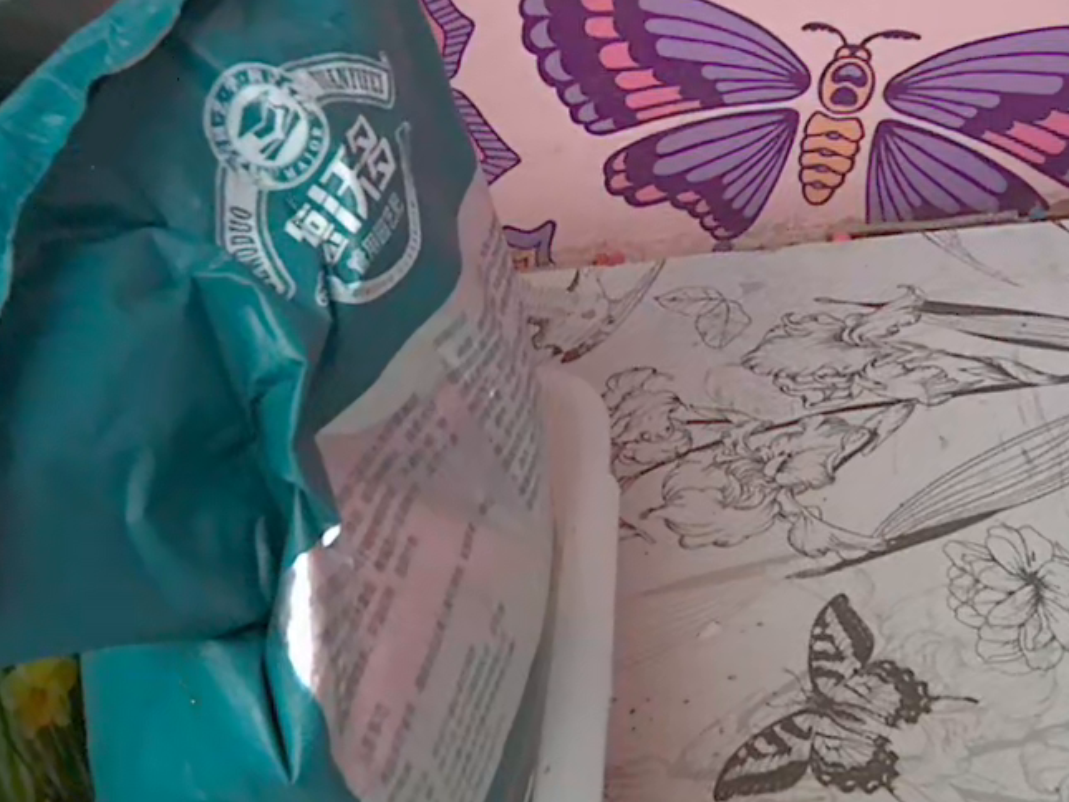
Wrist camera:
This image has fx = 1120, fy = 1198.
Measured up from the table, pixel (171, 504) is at 9 in.
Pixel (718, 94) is 3 in above the table.
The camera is 13 in above the table.
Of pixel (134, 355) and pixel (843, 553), pixel (843, 553) is lower.
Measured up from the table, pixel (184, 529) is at 9 in.
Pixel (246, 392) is 9 in above the table.
